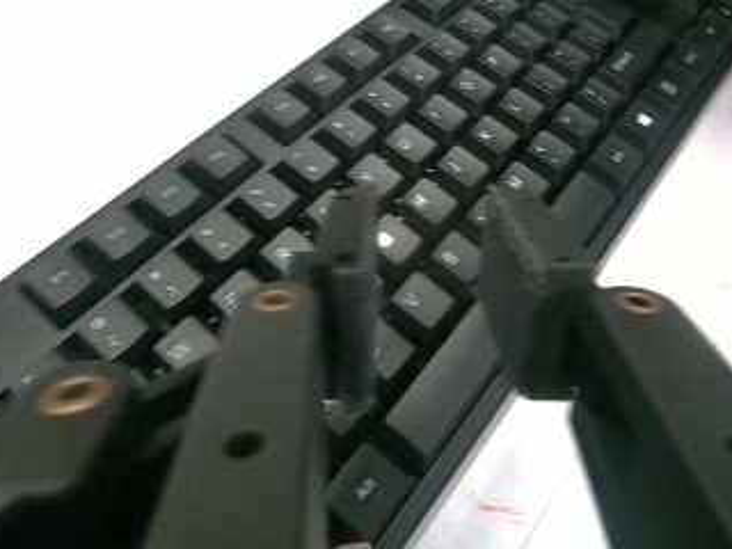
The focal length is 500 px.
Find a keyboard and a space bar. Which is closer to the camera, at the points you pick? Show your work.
Keyboard: at (531, 97), depth ≈ 18.6 cm
Space bar: at (424, 417), depth ≈ 13.0 cm
Comparison: 13.0 < 18.6
Answer: space bar
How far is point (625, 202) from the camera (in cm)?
17.3
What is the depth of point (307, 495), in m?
0.050
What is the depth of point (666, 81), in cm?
19.8
